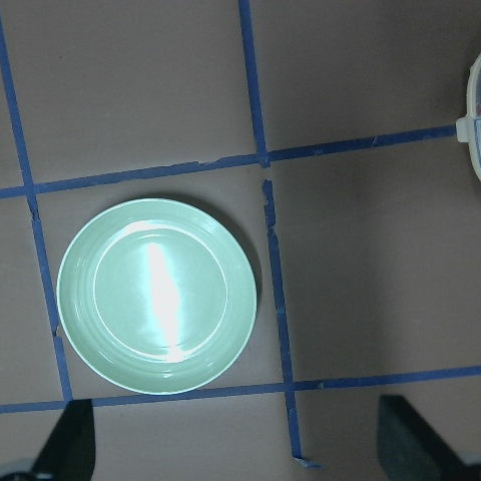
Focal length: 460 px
From the tips of the fingers, how far is it to the round pale green plastic plate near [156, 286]? 0.323 m
